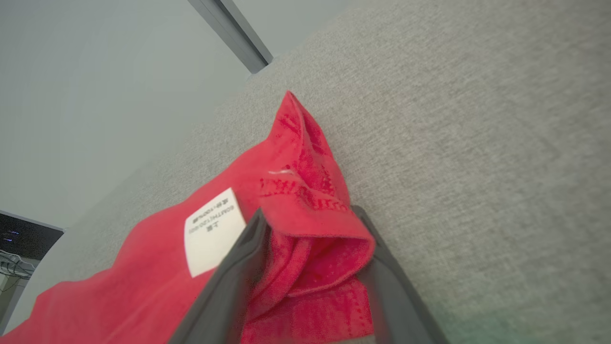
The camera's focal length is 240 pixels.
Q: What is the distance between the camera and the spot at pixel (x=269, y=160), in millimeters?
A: Maybe 124 mm.
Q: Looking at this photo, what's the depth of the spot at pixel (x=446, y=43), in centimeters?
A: Roughly 11.3 cm from the viewpoint.
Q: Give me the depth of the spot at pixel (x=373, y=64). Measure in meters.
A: Estimated at 0.135 m.
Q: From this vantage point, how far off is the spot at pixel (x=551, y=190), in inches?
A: It's roughly 2.6 in from the lens.
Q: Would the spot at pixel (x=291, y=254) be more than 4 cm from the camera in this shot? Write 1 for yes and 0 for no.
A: 1
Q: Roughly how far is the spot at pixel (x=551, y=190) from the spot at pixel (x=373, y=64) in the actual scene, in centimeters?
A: Roughly 10.6 cm in a straight line.
